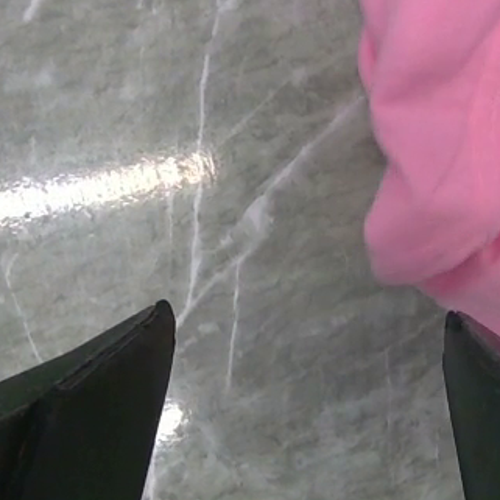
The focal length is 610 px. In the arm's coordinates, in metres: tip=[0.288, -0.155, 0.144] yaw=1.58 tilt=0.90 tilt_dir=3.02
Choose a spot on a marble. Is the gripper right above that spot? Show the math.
Marble: at (100, 102)
Where the gripper would land: (274, 291)
Error right in the picture ≈ -0.078 m
Error up in the picture ≈ 0.083 m
Picture right, in the arm's axes = (cos(yaw), sin(yaw)) = (cos(1.58), sin(1.58)) = (-0.009, 1.000)
Picture up, in the arm's axes = (-sin(yaw), cos(yaw)) = (-1.000, -0.009)
Move = error right · picture right + error up · picture up = -0.078 · (-0.009, 1.000) + 0.083 · (-1.000, -0.009) = (-0.082, -0.079) m
Target = tip + move = (0.288, -0.155) + (-0.082, -0.079) = (0.206, -0.234) m
Distance to move = √((-0.082)² + (-0.079)²) = 0.114 m
Lined up (within 0.02 m)? 0.114 ≥ 0.02, so no
